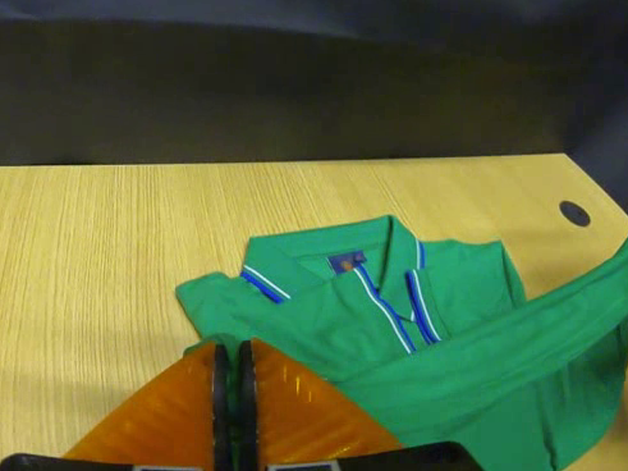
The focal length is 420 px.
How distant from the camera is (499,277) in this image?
14.08 inches

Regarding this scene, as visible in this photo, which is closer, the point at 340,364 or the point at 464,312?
the point at 340,364

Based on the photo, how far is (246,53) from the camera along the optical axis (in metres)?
0.285

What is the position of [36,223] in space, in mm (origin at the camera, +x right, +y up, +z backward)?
(-241, 3, -300)

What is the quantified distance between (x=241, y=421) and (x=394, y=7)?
1.076 ft

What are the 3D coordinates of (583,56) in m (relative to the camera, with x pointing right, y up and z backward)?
(0.333, 0.215, -0.366)

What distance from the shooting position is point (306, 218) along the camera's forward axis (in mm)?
379

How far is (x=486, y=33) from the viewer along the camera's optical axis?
319 millimetres

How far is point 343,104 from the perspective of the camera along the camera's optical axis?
1.172 feet

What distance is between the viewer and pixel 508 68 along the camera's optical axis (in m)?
0.363

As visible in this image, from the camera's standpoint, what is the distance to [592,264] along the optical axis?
0.396 metres

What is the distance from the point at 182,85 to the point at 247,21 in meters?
0.081

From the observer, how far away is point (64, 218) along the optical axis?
1.028 ft

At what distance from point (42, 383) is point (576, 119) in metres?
0.651

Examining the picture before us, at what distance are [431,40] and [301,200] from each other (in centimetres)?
21.0

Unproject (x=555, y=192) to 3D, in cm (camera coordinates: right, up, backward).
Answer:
(32.4, 4.9, -47.6)

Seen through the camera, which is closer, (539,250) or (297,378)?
(297,378)

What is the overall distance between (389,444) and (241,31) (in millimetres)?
301

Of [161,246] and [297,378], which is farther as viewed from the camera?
[161,246]

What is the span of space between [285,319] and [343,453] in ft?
0.692

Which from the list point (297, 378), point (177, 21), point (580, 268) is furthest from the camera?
point (580, 268)

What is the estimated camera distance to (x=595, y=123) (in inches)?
18.42

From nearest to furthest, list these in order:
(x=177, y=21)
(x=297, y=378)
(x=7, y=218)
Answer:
(x=297, y=378)
(x=177, y=21)
(x=7, y=218)
